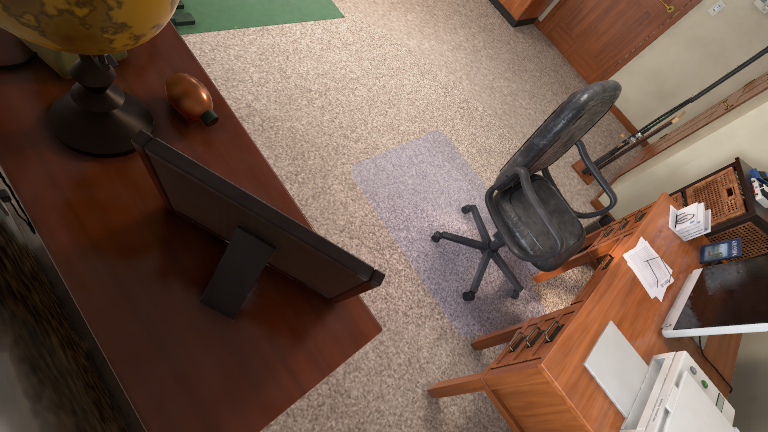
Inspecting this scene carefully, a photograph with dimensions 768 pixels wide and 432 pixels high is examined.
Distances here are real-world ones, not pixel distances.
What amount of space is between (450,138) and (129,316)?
257.4 cm

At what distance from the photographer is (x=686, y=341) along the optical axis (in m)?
1.59

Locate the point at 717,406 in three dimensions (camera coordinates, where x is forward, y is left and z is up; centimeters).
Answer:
(129.4, -112.5, -64.2)

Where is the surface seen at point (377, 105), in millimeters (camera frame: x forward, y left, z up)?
(2642, 45, 761)

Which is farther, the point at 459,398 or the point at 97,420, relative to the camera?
the point at 459,398

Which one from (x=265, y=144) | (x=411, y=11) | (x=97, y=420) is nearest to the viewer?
(x=97, y=420)

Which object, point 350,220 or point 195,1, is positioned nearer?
point 350,220

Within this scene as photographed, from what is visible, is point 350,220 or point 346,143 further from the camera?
point 346,143

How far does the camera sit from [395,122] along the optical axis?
264.0 centimetres

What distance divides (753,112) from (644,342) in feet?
6.07

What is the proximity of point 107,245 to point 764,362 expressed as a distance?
2.63 m

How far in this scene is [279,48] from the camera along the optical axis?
8.176 ft

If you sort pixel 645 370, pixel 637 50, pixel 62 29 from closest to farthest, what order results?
pixel 62 29 → pixel 645 370 → pixel 637 50

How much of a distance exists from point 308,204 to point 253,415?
1.61 m

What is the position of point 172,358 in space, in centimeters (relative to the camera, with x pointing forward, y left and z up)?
(46.8, 25.8, -17.4)

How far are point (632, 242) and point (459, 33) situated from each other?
2.63 metres

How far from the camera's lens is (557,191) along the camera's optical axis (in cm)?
209.3

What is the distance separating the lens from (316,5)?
9.398 feet

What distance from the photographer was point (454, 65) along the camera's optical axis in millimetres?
3306

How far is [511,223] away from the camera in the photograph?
72.06 inches

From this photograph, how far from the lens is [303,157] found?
2.17 m

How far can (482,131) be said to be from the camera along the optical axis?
303.0 centimetres

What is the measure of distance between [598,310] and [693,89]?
11.447ft
